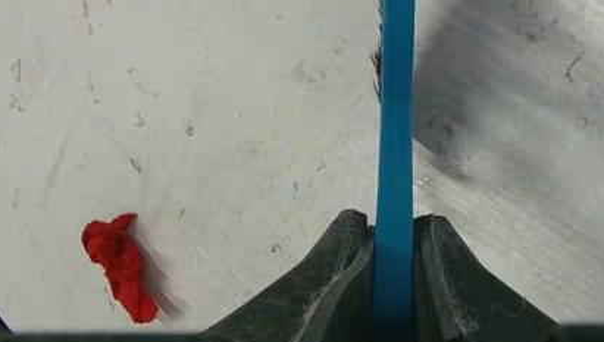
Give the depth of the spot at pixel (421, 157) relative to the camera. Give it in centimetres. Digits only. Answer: 25.6
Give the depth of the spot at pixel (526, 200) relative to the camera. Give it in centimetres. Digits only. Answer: 23.0
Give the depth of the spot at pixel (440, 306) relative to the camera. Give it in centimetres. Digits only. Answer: 8.8
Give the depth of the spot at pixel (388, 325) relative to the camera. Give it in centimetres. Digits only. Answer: 11.5
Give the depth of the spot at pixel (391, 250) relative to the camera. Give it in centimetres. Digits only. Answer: 12.2
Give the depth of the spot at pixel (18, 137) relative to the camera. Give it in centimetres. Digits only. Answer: 42.8
